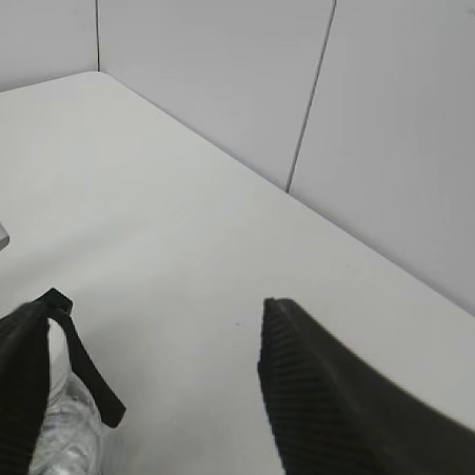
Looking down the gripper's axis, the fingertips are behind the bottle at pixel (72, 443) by 75 millimeters.
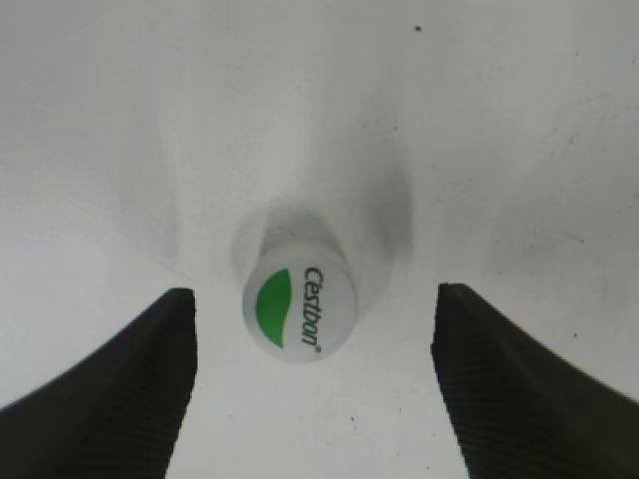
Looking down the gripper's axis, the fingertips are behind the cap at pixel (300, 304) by 6 millimeters.
